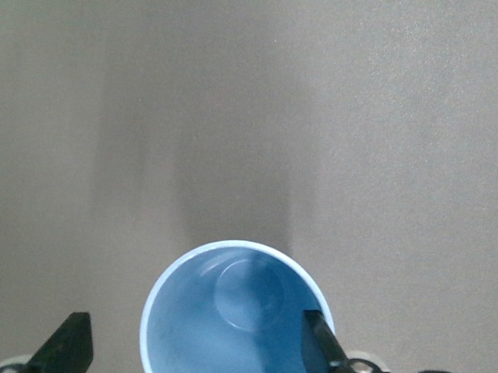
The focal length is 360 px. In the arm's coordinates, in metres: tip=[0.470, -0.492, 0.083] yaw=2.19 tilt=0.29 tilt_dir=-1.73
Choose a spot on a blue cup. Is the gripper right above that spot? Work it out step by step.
Blue cup: at (221, 329)
Going straight down, the gripper lands at: (231, 303)
Offset right in the picture ≈ -0.005 m
Offset up in the picture ≈ -0.015 m
Picture right, in the arm's axes = (cos(yaw), sin(yaw)) = (cos(2.19), sin(2.19)) = (-0.580, 0.814)
Picture up, in the arm's axes = (-sin(yaw), cos(yaw)) = (-0.814, -0.580)
Move = offset right · picture right + offset up · picture up = -0.005 · (-0.580, 0.814) + (-0.015) · (-0.814, -0.580) = (0.015, 0.005) m
Target = tip + move = (0.470, -0.492) + (0.015, 0.005) = (0.485, -0.487) m
Length of the move = √(0.015² + 0.005²) = 0.016 m
Lined up (within 0.02 m)? 0.016 < 0.02, so yes
